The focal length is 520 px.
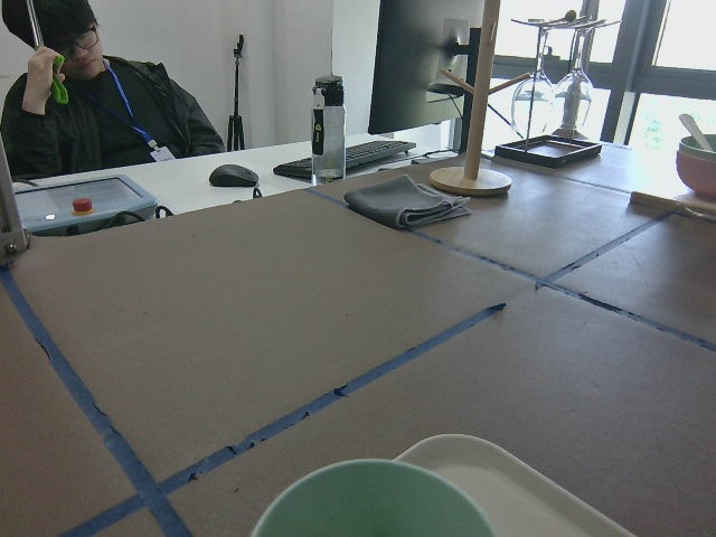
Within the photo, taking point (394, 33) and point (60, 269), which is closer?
point (60, 269)

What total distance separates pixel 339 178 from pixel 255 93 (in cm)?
179.1

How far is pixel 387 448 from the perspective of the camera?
305 mm

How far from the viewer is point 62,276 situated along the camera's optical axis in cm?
49.4

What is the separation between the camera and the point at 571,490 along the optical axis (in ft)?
0.92

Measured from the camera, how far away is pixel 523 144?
106.8 cm

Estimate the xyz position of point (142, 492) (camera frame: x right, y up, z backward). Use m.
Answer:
(-0.112, -0.115, -0.270)

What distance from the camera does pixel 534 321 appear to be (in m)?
0.44

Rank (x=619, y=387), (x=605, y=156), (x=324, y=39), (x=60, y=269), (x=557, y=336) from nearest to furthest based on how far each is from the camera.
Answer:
(x=619, y=387)
(x=557, y=336)
(x=60, y=269)
(x=605, y=156)
(x=324, y=39)

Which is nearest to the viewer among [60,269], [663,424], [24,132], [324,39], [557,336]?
[663,424]

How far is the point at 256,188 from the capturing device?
3.675 ft

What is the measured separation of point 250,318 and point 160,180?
830mm

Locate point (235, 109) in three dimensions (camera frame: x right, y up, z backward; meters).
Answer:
(-0.637, 0.841, -2.693)

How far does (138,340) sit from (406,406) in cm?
21.3

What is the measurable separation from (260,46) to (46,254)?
224.1 cm

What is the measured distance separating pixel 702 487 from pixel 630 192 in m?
0.64

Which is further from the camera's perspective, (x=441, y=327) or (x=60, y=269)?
(x=60, y=269)

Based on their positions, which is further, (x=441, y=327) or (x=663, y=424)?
(x=441, y=327)

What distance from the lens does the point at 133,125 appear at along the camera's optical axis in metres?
1.45

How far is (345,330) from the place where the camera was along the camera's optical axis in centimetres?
42.1

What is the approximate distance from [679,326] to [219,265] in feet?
1.40

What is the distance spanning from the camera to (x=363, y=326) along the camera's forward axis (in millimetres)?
429

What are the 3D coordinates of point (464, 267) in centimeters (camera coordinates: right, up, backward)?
(11.0, 0.4, -54.0)
